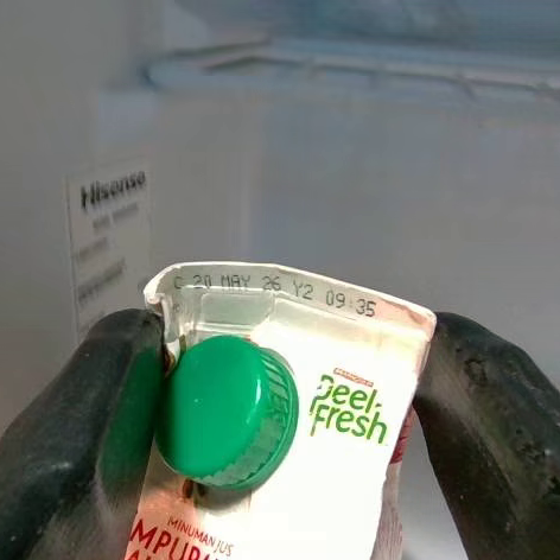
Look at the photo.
What does the green cap measure across?
1) 0.025 meters 2) 0.040 meters
1) 0.025 meters

